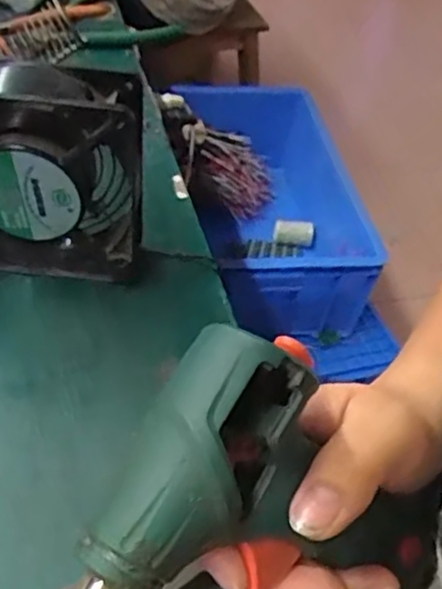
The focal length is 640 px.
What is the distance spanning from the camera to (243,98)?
123.1 cm

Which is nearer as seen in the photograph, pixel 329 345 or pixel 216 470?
pixel 216 470

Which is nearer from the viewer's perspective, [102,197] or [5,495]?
[5,495]

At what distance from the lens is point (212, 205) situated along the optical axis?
4.046 ft

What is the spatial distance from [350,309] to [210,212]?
0.341 m

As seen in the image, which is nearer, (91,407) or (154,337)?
(91,407)

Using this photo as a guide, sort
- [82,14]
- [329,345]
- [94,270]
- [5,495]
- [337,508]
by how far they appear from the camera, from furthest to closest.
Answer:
[329,345], [82,14], [94,270], [5,495], [337,508]

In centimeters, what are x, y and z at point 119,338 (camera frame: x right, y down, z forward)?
(-5.8, 2.6, 36.5)

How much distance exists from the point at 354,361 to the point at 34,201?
775mm

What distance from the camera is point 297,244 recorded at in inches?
47.46

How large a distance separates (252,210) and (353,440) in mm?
1093

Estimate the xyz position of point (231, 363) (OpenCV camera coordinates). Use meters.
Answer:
(0.003, 0.021, 0.196)

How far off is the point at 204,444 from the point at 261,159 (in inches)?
44.83

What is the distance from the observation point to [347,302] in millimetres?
1043

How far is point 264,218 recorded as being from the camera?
1.295 metres

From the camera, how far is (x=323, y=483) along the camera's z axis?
0.683 feet

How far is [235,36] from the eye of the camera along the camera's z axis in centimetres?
141.2

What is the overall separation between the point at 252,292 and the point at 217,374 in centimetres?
74.9

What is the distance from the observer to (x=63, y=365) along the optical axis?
349 mm

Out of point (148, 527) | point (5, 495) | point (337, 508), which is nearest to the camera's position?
point (148, 527)

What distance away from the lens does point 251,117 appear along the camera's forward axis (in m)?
1.249

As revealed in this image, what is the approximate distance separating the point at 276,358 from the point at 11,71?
21.7 centimetres

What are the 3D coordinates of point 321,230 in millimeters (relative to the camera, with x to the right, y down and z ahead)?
(184, -117, 1215)
